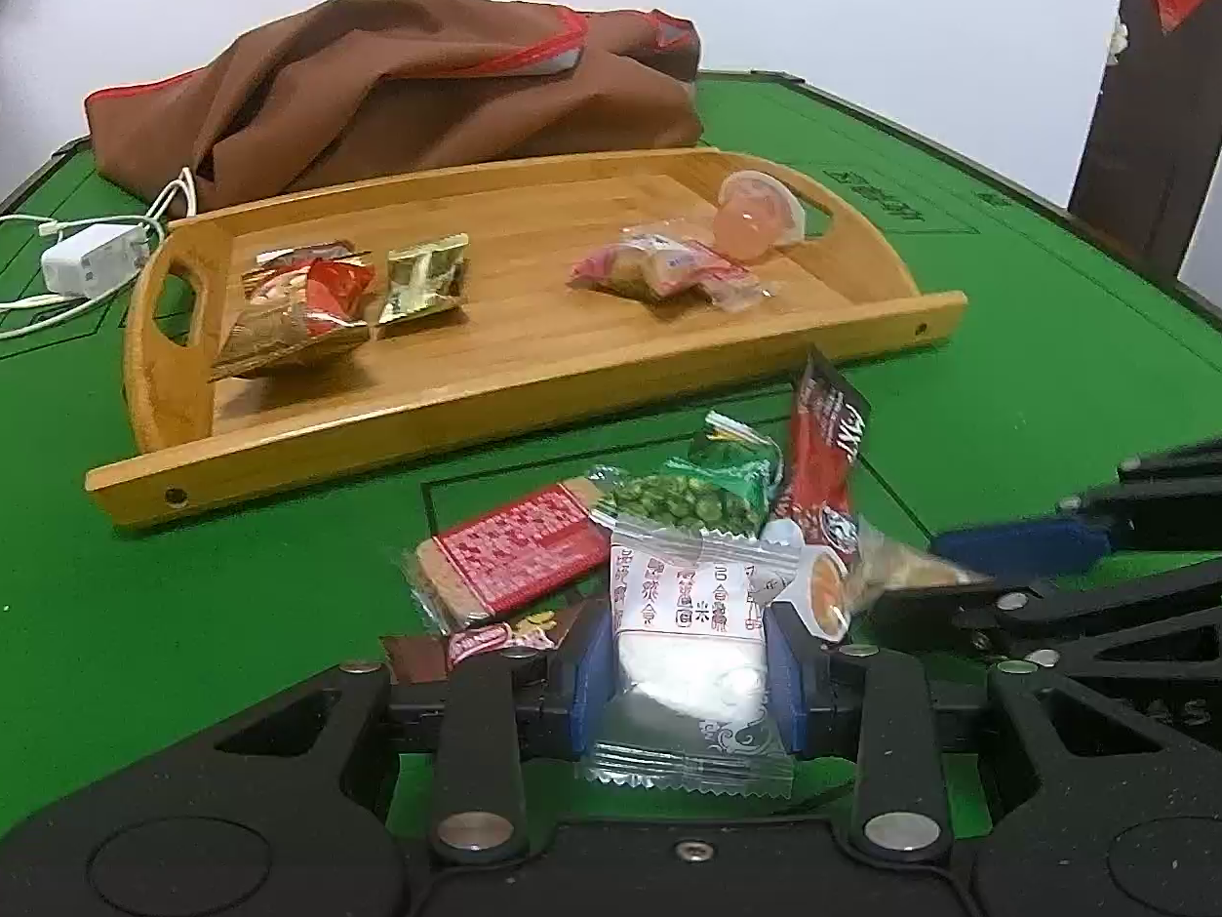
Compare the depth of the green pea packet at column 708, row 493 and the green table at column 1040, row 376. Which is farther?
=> Out of the green pea packet at column 708, row 493 and the green table at column 1040, row 376, the one further from the camera is the green table.
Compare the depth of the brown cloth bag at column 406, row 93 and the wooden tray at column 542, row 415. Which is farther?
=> Out of the brown cloth bag at column 406, row 93 and the wooden tray at column 542, row 415, the one further from the camera is the brown cloth bag.
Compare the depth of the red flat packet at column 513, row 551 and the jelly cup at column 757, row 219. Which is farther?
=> Out of the red flat packet at column 513, row 551 and the jelly cup at column 757, row 219, the one further from the camera is the jelly cup.
